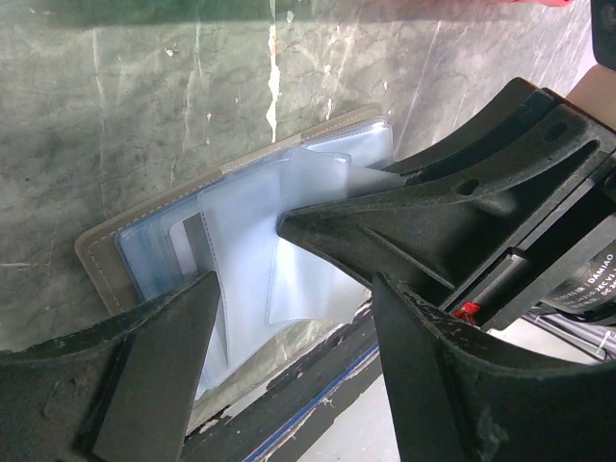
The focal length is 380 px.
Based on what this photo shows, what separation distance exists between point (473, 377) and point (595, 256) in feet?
0.392

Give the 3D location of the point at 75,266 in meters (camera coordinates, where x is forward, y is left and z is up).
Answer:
(0.123, 0.076, -0.011)

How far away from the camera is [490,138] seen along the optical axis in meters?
0.153

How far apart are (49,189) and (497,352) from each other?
123 mm

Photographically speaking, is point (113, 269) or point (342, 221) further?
point (342, 221)

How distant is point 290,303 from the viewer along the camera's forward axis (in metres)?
0.199

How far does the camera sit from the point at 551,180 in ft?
0.428

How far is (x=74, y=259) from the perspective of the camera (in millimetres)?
122

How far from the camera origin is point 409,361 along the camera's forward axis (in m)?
0.100

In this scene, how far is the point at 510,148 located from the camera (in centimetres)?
13.9

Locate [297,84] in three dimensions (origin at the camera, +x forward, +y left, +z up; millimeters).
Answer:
(163, 4, 65)

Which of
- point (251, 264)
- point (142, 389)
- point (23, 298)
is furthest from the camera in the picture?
point (251, 264)

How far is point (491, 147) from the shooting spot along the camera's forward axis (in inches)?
6.04

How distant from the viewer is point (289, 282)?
0.192 metres

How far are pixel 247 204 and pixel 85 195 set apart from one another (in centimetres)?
5.9

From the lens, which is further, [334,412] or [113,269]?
[334,412]

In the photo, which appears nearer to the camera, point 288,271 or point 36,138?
point 36,138

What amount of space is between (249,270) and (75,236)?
0.071 meters

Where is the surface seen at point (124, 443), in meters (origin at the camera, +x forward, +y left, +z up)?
(0.080, 0.039, -0.045)

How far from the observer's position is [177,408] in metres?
0.111

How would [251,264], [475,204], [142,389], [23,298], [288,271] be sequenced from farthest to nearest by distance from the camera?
[288,271]
[251,264]
[475,204]
[23,298]
[142,389]

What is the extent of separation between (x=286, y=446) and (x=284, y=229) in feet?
0.620

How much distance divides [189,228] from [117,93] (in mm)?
53
